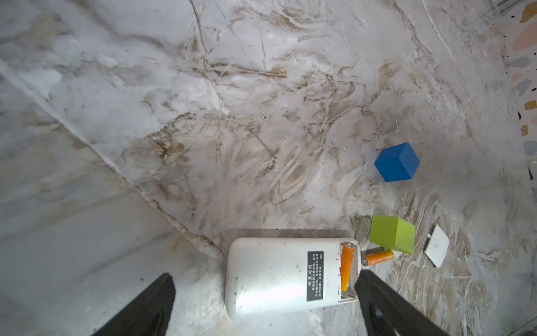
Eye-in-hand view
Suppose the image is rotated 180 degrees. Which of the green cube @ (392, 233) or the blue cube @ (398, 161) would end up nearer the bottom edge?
The blue cube
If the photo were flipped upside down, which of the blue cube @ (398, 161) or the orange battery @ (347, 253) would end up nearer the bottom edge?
The blue cube
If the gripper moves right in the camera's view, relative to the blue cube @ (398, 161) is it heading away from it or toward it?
Toward it
